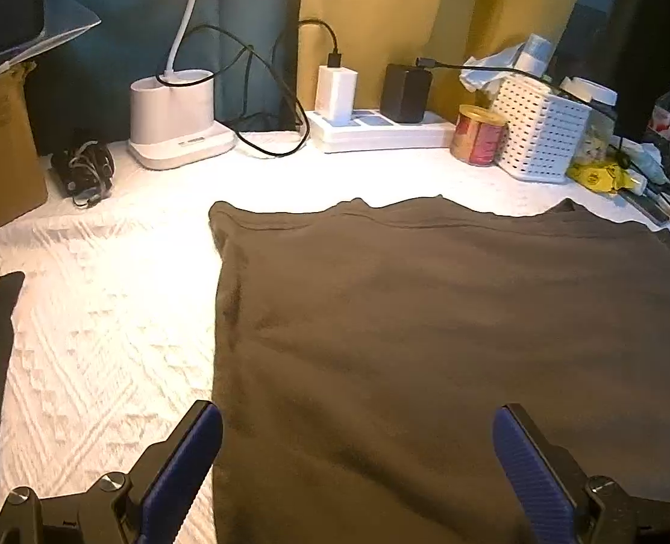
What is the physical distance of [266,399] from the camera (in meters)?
0.152

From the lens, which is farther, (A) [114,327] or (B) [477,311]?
(B) [477,311]

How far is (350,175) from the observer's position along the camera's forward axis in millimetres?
332

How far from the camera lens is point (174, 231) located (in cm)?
24.1

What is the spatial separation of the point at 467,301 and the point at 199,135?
11.81 inches

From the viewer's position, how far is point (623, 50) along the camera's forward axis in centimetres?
63.9

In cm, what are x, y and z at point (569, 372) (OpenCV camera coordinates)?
(13.7, 5.6, 18.0)

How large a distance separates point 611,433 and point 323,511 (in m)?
0.163

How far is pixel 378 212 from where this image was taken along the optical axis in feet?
0.894

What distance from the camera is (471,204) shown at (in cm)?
32.2

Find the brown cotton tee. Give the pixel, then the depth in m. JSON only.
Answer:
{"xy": [452, 361], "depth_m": 0.176}

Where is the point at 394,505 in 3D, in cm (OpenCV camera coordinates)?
(2.2, 9.0, 12.2)

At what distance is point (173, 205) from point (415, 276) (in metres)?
0.187

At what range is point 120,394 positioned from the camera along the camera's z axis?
0.483 ft

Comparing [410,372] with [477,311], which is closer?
[410,372]

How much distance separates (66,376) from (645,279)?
0.451 metres

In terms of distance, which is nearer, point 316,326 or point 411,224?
point 316,326

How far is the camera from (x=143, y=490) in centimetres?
6.4
